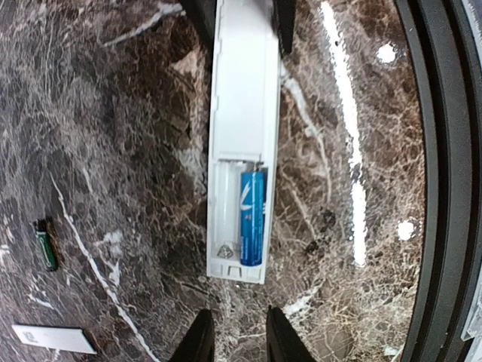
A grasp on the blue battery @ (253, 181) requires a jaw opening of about 1.0 cm.
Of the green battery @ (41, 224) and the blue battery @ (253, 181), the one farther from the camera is the green battery.
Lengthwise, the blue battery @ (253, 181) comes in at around 4.1 cm.
